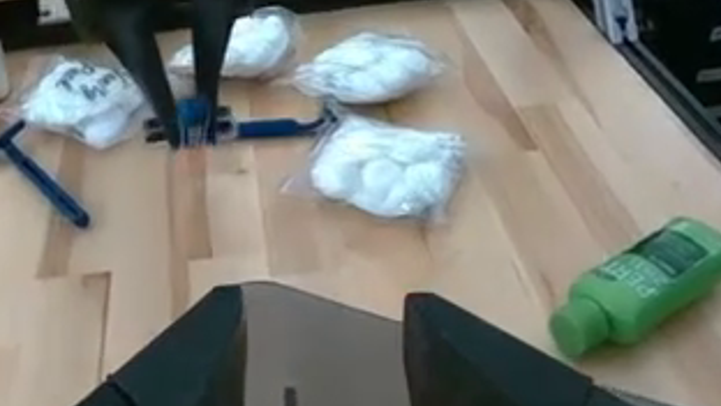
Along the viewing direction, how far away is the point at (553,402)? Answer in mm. 74mm.
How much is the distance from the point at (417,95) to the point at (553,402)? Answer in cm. 46.7cm.
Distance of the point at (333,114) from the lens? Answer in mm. 501mm.
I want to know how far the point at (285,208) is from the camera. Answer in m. 0.444m.
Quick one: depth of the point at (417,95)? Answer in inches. 20.9in.
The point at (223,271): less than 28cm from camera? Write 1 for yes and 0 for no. 0
